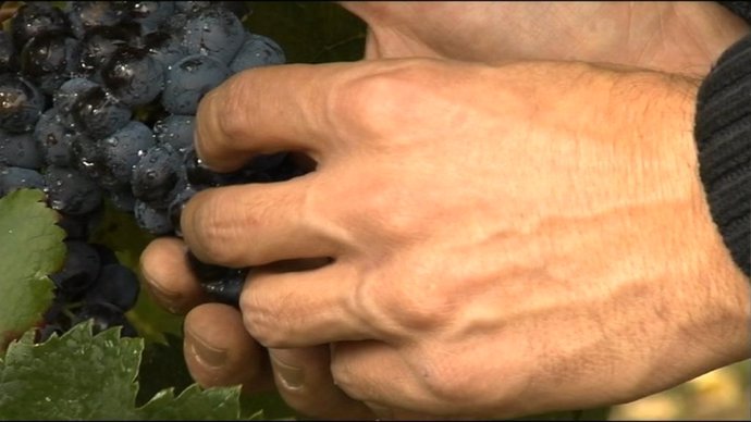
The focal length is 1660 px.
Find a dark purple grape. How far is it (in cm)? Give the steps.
Location: (123, 153)
Edges: (105, 186), (142, 123)
Size in the image = √((142 − 105)² + (186 − 123)²) = 73 px
True size ≈ 1.5 cm
Depth = focal length × true size ÷ size in the image = 1660 × 1.5 ÷ 73 = 34.1 cm
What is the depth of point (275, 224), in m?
0.342
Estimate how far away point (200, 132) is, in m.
0.343
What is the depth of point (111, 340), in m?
0.317
